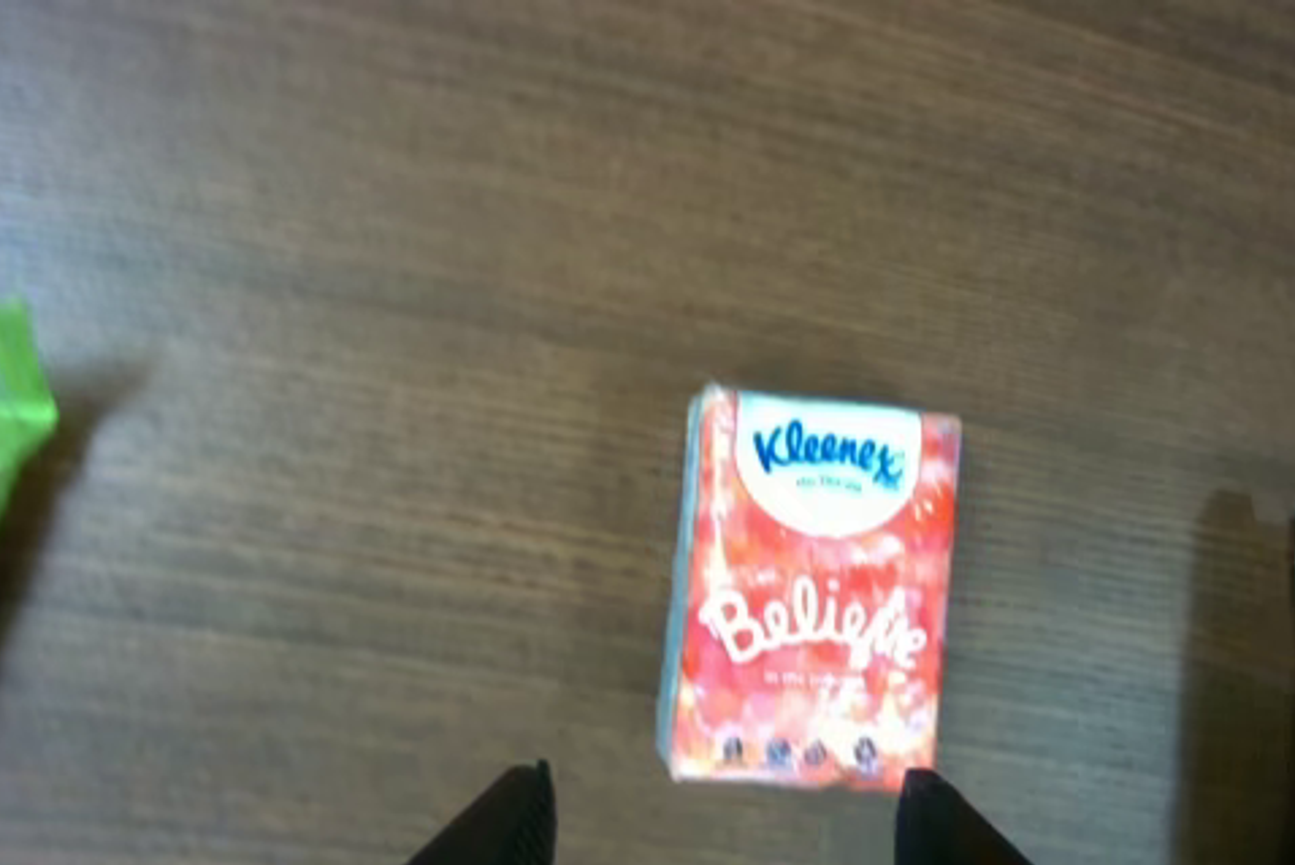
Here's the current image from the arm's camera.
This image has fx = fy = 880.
Question: How far should the jaws open to grab the orange barcoded packet? Give it in centimetres. Answer in a sentence.
Answer: I'd put it at 5.0 cm.

Question: Need depth of the orange barcoded packet from the camera. Give it in centimetres. Tell me briefly.
Answer: 15.9 cm from the camera.

